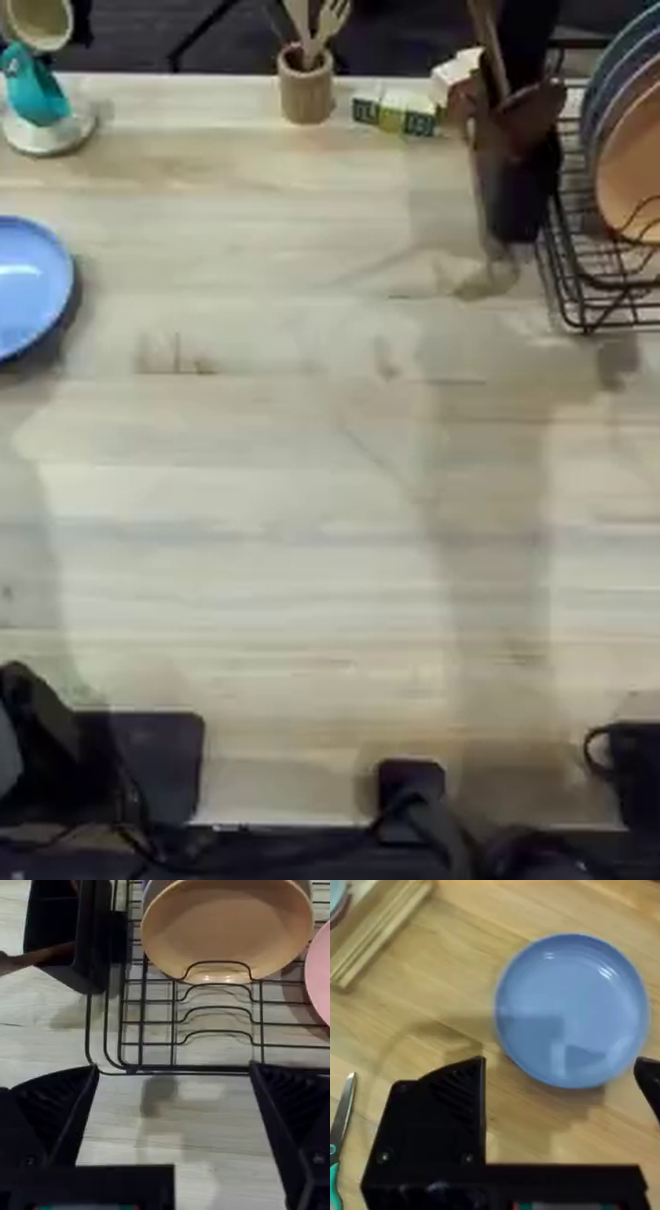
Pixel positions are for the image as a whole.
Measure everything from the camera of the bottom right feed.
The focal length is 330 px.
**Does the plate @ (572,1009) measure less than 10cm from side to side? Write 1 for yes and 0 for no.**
0

